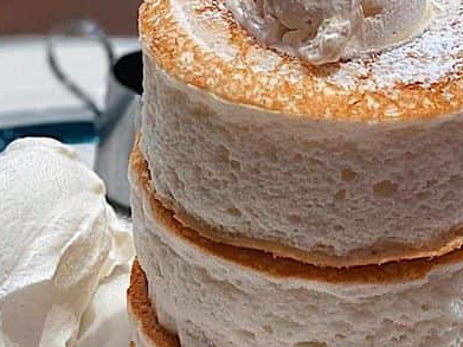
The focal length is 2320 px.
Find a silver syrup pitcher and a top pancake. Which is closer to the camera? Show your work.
Silver syrup pitcher: pixel (111, 105), depth ≈ 67.3 cm
Top pancake: pixel (380, 83), depth ≈ 53.4 cm
Comparison: 53.4 < 67.3
Closer: top pancake
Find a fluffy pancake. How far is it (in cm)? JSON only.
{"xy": [349, 115], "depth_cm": 52.7}
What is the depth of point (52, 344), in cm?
60.4
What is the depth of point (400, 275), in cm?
54.3
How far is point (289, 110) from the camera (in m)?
0.53
